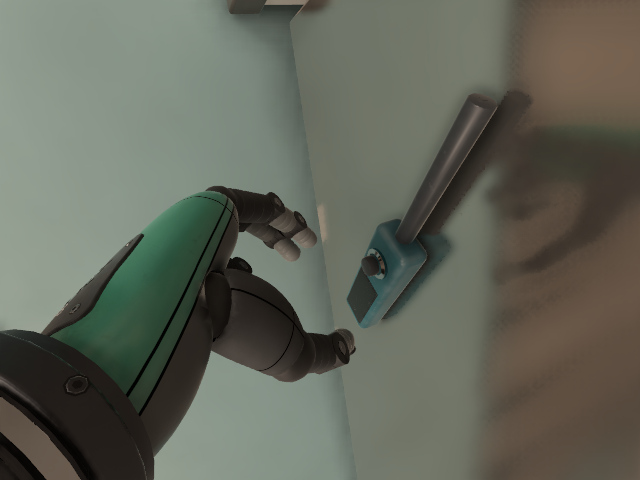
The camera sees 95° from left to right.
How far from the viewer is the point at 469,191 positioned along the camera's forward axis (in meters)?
0.144

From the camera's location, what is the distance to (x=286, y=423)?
1.568 feet

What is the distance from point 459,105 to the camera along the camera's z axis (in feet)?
0.446

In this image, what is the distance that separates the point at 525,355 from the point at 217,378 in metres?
0.382

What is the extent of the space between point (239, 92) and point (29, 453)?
0.332m

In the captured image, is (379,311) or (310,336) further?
(379,311)

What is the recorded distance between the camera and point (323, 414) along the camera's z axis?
1.658ft

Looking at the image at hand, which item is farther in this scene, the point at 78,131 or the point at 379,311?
the point at 78,131

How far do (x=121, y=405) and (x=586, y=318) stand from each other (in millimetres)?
150

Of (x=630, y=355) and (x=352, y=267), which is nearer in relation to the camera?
(x=630, y=355)

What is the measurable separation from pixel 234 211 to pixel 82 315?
0.066m

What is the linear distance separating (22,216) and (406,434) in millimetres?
421

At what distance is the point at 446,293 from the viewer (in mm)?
179

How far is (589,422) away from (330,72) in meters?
0.261

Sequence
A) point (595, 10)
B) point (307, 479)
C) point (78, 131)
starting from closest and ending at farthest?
point (595, 10)
point (78, 131)
point (307, 479)

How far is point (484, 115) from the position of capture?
0.368ft

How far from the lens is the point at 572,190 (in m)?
0.103

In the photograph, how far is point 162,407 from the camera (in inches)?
2.66

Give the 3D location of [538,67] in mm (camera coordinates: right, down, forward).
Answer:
(77, -61, 103)

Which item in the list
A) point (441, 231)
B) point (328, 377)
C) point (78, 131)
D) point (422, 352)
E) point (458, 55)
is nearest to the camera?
point (458, 55)

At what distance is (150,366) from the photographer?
0.067 meters

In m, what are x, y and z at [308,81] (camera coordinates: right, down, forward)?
(-0.011, -0.151, 0.279)

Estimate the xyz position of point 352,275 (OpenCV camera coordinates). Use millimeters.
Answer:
(34, 37, 307)
